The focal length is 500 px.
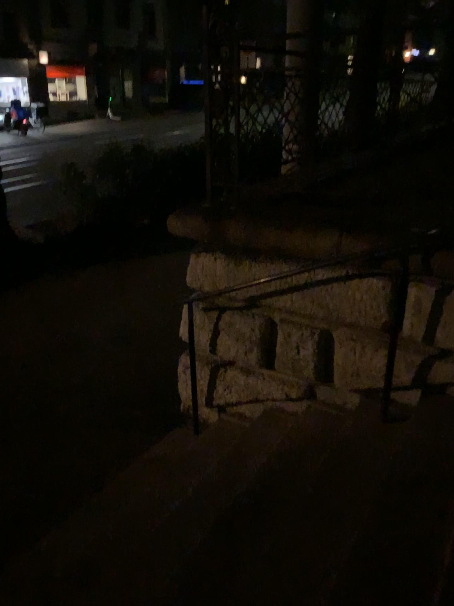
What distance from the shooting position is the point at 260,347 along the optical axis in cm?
337

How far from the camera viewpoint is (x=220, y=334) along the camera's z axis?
3492mm

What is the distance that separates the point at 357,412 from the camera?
3020 mm

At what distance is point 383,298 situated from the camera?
2.82 meters

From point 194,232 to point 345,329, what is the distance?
1.14 metres

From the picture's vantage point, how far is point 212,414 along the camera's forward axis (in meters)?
3.76

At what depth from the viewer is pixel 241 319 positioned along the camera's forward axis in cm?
337

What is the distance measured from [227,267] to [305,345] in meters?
0.72

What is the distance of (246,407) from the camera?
3.56 metres

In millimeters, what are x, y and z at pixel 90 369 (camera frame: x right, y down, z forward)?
(-1210, 647, 4461)

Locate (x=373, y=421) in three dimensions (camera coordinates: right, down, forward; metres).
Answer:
(0.84, 0.71, 2.88)

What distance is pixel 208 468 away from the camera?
2.98 metres

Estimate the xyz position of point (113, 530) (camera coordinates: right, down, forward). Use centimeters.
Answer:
(-60, 125, 268)

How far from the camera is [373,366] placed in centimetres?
299
